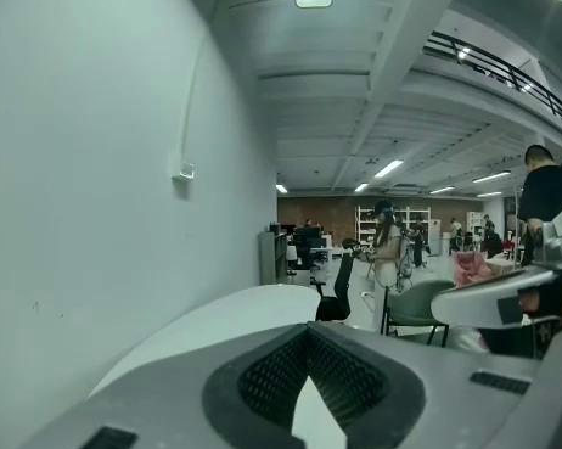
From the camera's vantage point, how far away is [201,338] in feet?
1.687

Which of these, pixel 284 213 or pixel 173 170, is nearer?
pixel 173 170

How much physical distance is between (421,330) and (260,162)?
8.176ft

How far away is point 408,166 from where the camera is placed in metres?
3.618

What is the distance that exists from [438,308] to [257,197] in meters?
1.666

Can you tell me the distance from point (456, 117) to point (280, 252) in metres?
3.139

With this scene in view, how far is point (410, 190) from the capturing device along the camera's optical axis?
3976mm

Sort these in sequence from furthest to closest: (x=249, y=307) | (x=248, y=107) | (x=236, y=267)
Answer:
(x=248, y=107) → (x=236, y=267) → (x=249, y=307)

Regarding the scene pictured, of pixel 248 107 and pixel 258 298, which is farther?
pixel 248 107

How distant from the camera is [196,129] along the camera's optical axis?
2.569 feet

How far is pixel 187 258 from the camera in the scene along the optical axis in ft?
2.448

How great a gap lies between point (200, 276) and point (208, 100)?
2.899 feet

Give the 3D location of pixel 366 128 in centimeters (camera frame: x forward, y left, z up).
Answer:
(221.2, -115.1, 135.3)

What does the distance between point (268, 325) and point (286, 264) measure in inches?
70.14

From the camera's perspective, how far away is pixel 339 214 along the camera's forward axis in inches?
175.63

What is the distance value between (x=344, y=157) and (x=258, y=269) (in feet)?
9.598

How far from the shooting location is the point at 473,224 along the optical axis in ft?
10.872

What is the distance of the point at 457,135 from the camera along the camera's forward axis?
2163 millimetres

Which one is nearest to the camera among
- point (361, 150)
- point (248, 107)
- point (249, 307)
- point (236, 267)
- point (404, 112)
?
point (249, 307)

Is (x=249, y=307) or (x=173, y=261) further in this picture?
(x=249, y=307)

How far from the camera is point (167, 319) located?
22.93 inches

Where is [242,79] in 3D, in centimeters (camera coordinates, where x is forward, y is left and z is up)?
(124.1, 32.8, 113.2)

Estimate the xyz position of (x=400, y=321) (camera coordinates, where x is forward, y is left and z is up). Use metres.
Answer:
(1.012, -0.815, -0.681)
